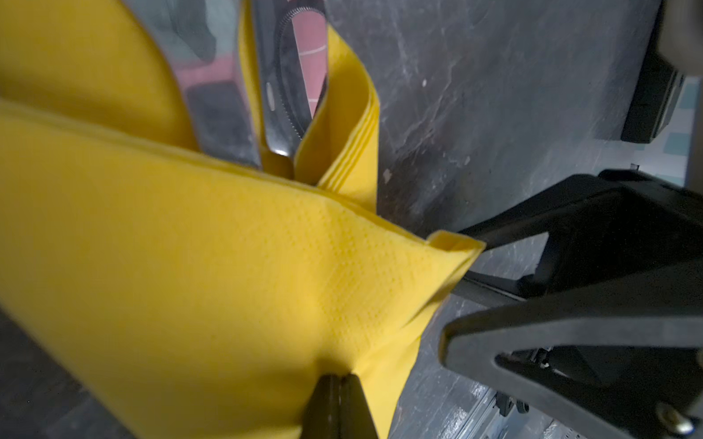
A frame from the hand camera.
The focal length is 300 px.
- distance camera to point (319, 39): 2.7 in
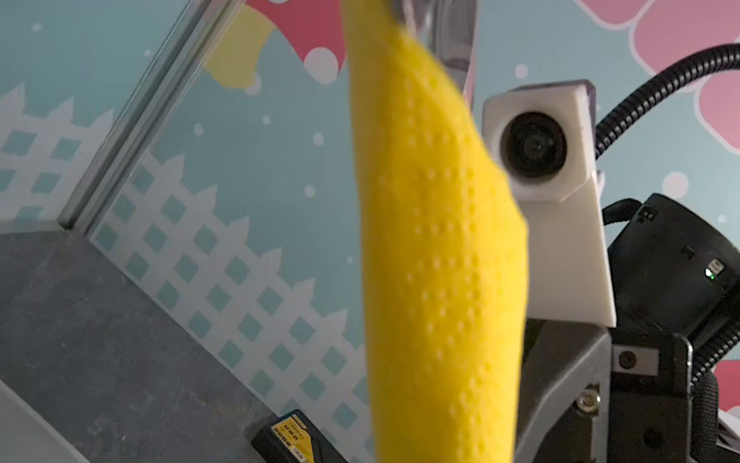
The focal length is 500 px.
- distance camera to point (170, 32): 28.0 in
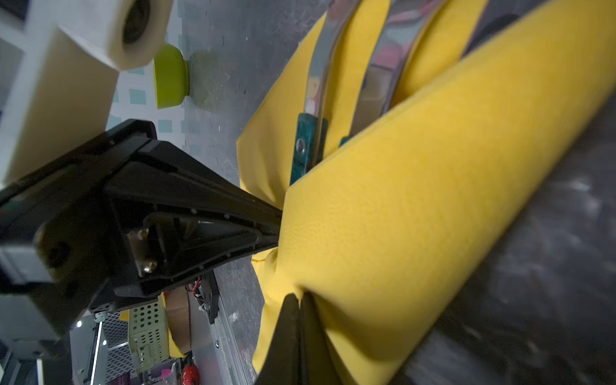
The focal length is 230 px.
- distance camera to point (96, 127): 4.1 in
